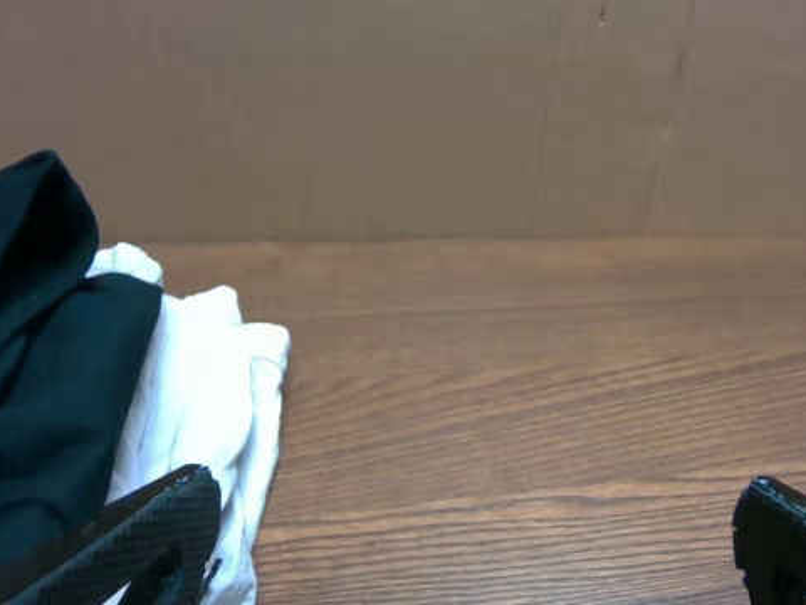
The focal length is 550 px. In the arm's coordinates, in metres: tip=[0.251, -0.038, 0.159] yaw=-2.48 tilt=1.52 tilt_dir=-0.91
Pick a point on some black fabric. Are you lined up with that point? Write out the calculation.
Black fabric: at (46, 355)
Spot straight below the gripper: below the image
Gap right in the image ≈ -0.168 m
Gap up in the image ≈ 0.108 m
Image right, in the arm's axes = (cos(yaw), sin(yaw)) = (cos(-2.48), sin(-2.48)) = (-0.789, -0.614)
Image up, in the arm's axes = (-sin(yaw), cos(yaw)) = (0.614, -0.789)
Move = gap right · image right + gap up · image up = -0.168 · (-0.789, -0.614) + 0.108 · (0.614, -0.789) = (0.199, 0.018) m
New position = tip + move = (0.251, -0.038) + (0.199, 0.018) = (0.450, -0.020) m
Distance to move = √(0.199² + 0.018²) = 0.200 m
Lined up (within 0.02 m)? 0.200 ≥ 0.02, so no
